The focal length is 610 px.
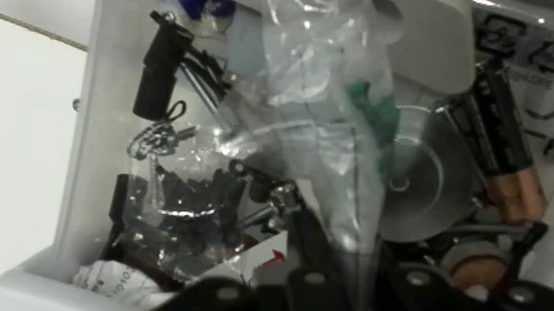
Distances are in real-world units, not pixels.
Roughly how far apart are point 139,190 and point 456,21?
0.405ft

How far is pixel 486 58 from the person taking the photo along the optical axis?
0.189 m

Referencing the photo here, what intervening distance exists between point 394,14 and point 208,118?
0.076m

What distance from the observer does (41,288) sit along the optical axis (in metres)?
0.190

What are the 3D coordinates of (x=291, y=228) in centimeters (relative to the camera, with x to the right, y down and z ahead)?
(0.4, 1.9, 16.1)

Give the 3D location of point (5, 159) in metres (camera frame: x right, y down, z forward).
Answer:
(-0.176, 0.002, 0.382)

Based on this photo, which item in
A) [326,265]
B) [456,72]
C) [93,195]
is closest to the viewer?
[326,265]

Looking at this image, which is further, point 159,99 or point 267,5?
point 159,99

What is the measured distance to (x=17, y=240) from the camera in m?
0.395

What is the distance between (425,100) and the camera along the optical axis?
197 mm

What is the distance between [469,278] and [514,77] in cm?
6.4

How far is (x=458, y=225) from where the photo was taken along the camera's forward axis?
0.200 metres

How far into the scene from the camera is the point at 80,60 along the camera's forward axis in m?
0.354

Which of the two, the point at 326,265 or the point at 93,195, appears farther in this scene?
the point at 93,195

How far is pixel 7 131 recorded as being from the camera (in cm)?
37.7

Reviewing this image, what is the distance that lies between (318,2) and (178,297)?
85 mm

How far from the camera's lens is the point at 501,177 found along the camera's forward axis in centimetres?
18.9

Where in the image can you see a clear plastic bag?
(321, 57)
